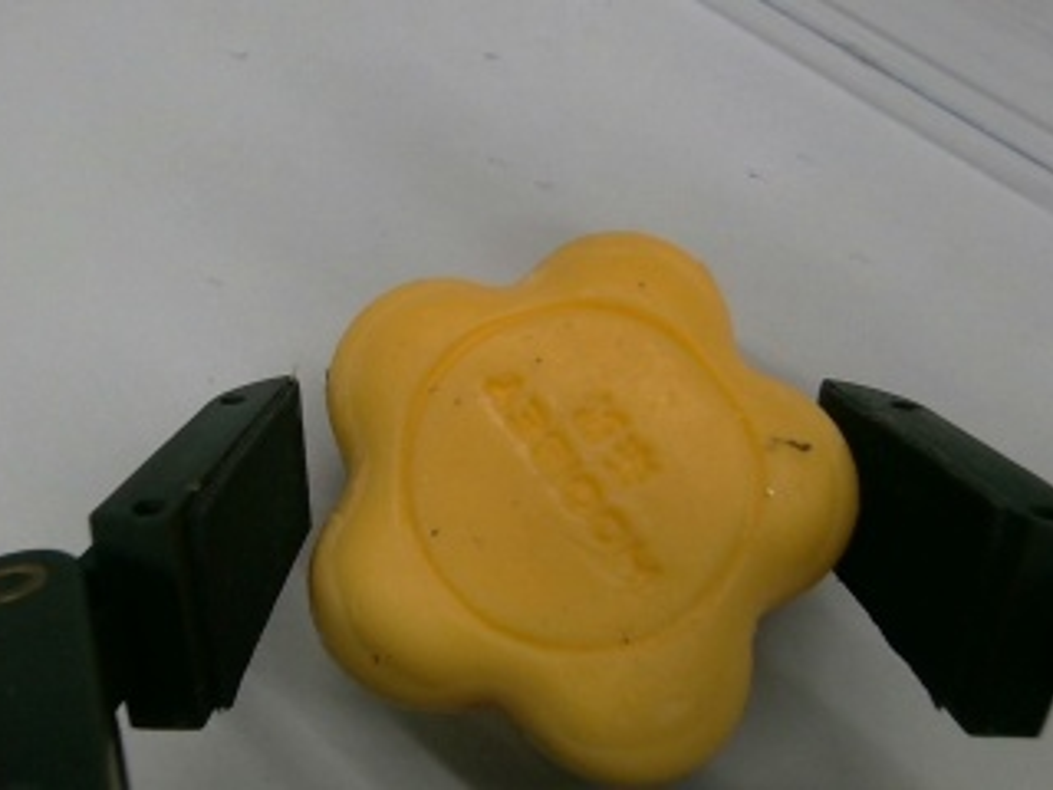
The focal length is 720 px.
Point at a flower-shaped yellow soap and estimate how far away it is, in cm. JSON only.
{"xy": [597, 501], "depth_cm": 7.7}
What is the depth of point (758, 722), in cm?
10.3
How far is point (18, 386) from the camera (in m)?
0.118
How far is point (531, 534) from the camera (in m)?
0.077
